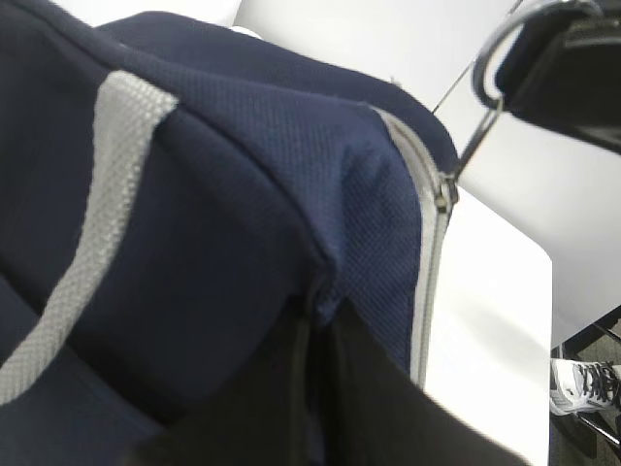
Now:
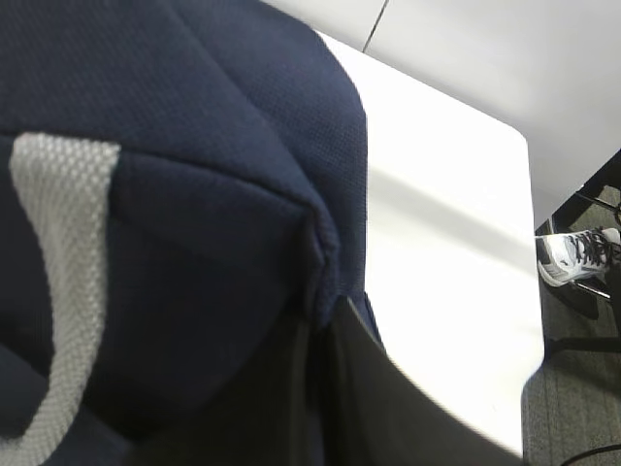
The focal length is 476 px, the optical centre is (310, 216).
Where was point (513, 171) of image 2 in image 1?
[536, 289]
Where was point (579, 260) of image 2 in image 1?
[586, 392]
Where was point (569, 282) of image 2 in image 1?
[571, 414]
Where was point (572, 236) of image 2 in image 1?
[582, 365]
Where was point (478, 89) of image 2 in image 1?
[511, 202]
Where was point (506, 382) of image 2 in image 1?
out of view
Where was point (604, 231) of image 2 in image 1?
[614, 367]
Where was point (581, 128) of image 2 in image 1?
[608, 260]
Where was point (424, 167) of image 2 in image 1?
[449, 266]
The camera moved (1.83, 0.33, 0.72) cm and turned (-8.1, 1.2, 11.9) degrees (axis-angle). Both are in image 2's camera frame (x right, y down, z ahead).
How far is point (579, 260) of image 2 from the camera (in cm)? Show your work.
Match in image 1: (586, 392)
Lens distortion: small
Without the rotation = (586, 392) rotated by (8.1, -1.2, -11.9) degrees = (586, 262)
Parallax in x = 586 - 579 = 7 px, too small to triangulate
Depth ≈ 99.4 cm
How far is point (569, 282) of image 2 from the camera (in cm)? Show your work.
Match in image 1: (571, 414)
Lens distortion: small
Without the rotation = (571, 414) rotated by (8.1, -1.2, -11.9) degrees = (575, 285)
Parallax in x = 575 - 569 = 6 px, too small to triangulate
Depth ≈ 107.0 cm
